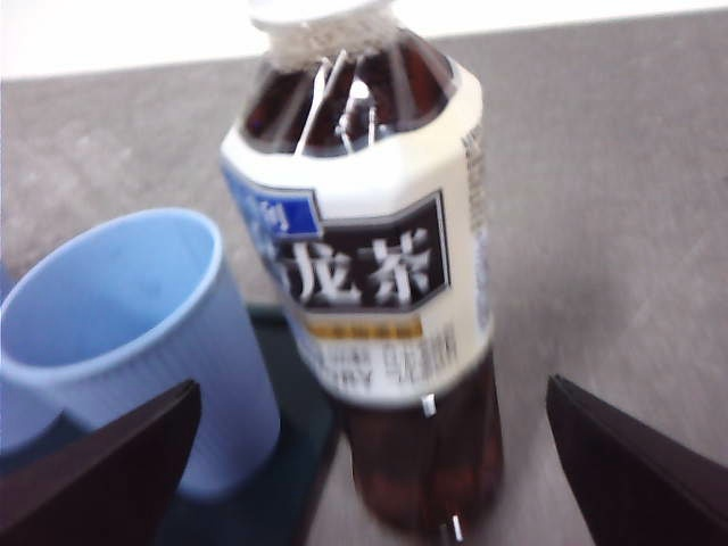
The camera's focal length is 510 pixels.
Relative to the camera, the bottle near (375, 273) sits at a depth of 10 cm.
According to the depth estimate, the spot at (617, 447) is 9 cm from the camera.
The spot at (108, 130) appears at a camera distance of 57 cm.
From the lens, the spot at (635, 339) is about 26 cm away.
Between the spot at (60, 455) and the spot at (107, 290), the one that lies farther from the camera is the spot at (107, 290).
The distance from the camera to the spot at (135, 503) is 10 cm.
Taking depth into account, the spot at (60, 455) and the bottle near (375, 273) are 6 cm apart.
